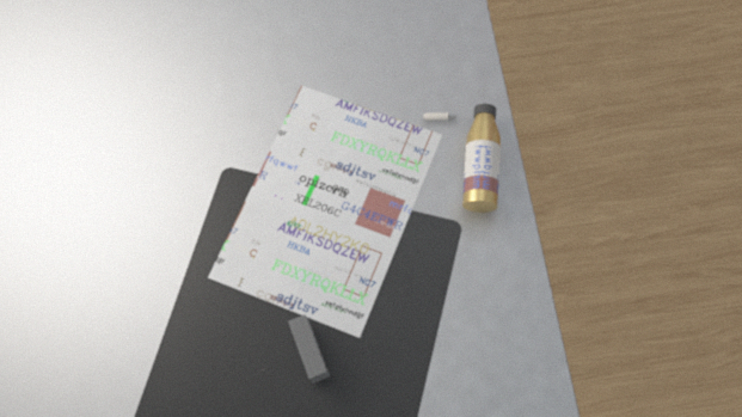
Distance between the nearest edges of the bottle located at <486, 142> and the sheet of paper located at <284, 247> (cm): 3.8
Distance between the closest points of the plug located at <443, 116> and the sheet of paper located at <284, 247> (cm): 1.2
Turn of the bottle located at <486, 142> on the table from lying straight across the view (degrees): 84
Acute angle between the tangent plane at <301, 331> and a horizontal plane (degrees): 0
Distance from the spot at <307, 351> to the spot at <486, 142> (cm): 34.8
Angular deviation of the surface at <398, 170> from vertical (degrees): 90
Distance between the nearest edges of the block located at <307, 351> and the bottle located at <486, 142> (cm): 24.3
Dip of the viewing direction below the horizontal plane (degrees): 70
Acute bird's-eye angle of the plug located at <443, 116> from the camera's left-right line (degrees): 0
